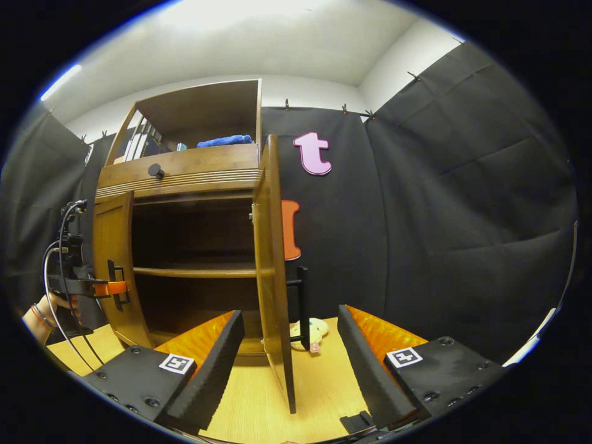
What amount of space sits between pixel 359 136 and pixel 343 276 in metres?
0.984

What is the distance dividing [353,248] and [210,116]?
1.093 metres

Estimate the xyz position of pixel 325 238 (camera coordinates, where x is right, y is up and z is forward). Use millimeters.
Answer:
(152, -95, 1010)

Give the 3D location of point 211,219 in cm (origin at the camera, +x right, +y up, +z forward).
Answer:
(-37.0, 1.5, 80.9)

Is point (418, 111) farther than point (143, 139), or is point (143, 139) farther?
point (418, 111)

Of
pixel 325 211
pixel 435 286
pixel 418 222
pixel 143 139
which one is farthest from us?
pixel 325 211

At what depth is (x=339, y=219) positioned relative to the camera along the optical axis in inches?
40.48

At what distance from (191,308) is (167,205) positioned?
1.830 feet

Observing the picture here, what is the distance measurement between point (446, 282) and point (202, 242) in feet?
3.582

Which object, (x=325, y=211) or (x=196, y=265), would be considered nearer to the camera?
(x=196, y=265)

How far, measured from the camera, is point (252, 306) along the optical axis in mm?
760

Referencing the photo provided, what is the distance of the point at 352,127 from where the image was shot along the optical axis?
45.60 inches

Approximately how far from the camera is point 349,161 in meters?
1.090

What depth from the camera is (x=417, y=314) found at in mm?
732

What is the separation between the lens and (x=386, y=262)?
0.999 m

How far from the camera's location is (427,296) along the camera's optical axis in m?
0.715

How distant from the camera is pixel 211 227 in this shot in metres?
0.805

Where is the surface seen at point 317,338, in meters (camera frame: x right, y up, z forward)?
(0.093, -0.512, 0.646)

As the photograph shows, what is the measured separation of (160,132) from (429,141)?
1443 mm

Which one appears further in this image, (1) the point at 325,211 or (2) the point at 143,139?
(1) the point at 325,211

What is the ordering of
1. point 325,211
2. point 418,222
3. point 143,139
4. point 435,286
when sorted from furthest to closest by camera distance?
point 325,211 → point 418,222 → point 435,286 → point 143,139

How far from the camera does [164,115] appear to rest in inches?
28.03

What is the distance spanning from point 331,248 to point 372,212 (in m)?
0.327
